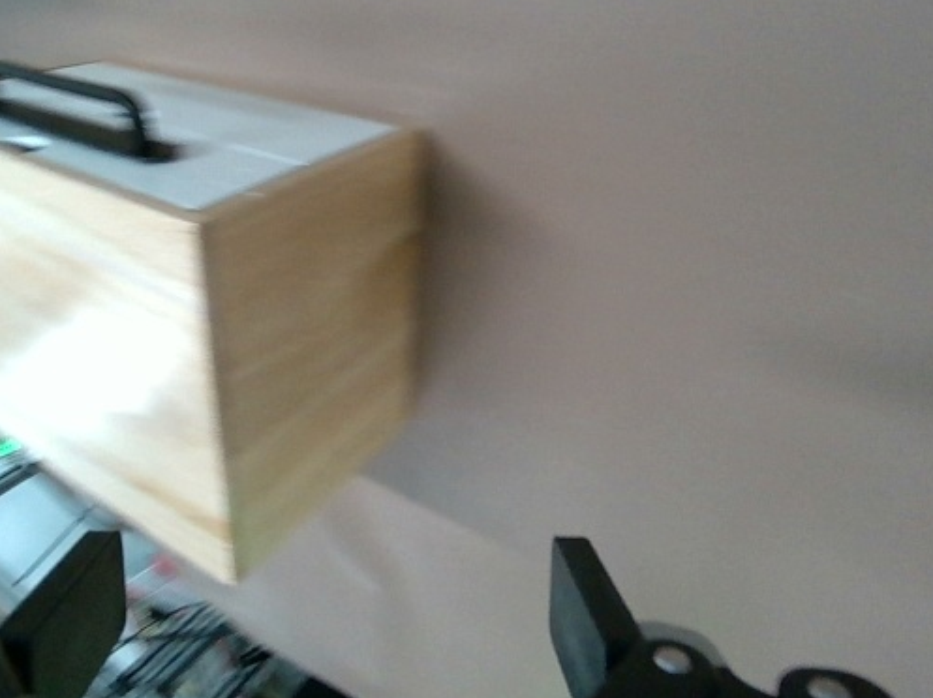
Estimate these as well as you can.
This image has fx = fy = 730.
How much should the hand move in the plane perpendicular to the gripper's axis to point right at the handle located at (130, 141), in cm? Roughly is fine.
=> 13 centimeters to the left, then 11 centimeters up
Robot, how far forward along the gripper's pointing direction is the handle from your fingertips, in cm? Roughly is fine.
=> 26 centimeters
